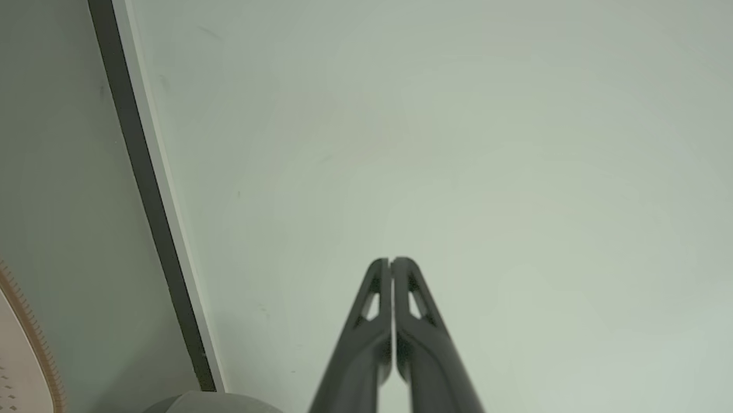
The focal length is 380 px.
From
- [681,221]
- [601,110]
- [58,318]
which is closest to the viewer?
[58,318]

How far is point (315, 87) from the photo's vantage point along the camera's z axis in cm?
66.2

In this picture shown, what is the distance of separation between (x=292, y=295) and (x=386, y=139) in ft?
1.326

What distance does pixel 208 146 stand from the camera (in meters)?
0.715

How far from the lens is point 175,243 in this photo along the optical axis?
0.785 metres

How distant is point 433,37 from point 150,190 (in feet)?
1.939

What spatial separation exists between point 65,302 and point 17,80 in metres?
0.323

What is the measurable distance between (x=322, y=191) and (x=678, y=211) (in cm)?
69.3

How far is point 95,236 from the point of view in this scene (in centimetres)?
64.4

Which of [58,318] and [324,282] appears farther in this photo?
[324,282]

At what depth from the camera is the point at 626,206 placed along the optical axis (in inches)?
27.69

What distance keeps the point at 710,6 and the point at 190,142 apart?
2.931ft

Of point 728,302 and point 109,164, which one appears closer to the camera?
point 109,164

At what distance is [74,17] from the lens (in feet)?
1.971

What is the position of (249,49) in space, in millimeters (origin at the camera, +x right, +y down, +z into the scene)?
(-191, -256, 647)

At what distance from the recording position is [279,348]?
0.902m

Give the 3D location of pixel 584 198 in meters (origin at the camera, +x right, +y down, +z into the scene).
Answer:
(0.419, -0.015, 0.705)

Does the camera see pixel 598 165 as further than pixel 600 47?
Yes

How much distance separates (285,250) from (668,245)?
2.584 ft

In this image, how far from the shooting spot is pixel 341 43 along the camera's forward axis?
63.4cm

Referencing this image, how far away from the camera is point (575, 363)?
0.862 meters

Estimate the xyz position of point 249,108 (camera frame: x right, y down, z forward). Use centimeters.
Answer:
(-20.4, -17.0, 68.3)

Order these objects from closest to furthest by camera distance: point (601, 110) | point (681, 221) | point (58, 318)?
point (58, 318), point (601, 110), point (681, 221)
